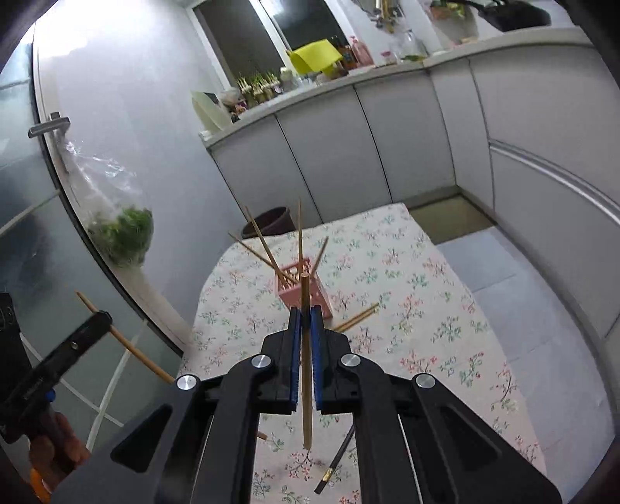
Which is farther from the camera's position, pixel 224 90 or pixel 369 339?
pixel 224 90

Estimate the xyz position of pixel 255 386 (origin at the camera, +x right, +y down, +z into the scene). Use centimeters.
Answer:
(-1.8, 4.6, 7.4)

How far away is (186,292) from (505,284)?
44.19 inches

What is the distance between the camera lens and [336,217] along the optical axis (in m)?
1.30

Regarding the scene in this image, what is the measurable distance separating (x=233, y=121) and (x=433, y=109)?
125.6 cm

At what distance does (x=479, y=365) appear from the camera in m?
0.24

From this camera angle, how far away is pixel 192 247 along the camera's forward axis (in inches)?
33.59

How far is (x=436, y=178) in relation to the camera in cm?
111.0

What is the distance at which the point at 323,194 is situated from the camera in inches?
48.33

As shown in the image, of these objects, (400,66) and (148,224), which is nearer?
(148,224)

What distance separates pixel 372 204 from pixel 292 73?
3.729 ft

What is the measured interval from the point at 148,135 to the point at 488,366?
1.18 m

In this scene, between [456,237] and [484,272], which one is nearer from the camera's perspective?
[484,272]

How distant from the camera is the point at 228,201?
1208 millimetres

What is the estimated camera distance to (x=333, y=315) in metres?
0.45

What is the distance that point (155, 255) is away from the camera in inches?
26.24

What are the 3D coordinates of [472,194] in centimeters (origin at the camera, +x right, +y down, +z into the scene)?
(83.1, -31.3, 95.0)

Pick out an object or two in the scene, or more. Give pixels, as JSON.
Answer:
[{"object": "bamboo chopstick", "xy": [305, 388]}]
